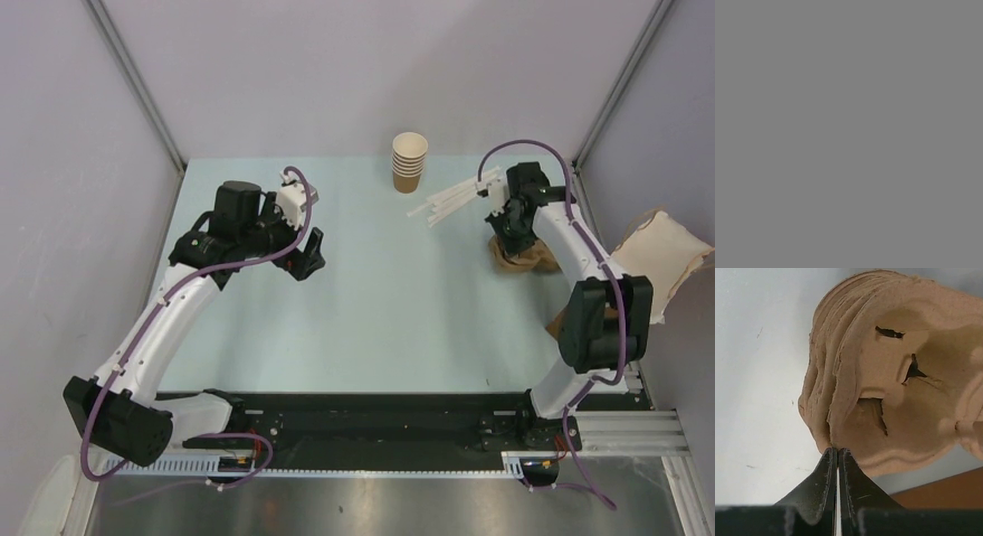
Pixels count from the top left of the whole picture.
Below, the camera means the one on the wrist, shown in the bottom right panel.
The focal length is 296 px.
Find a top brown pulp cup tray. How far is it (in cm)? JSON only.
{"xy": [920, 380], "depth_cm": 21.5}
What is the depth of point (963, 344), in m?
0.176
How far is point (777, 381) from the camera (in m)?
0.237
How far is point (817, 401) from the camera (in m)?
0.153
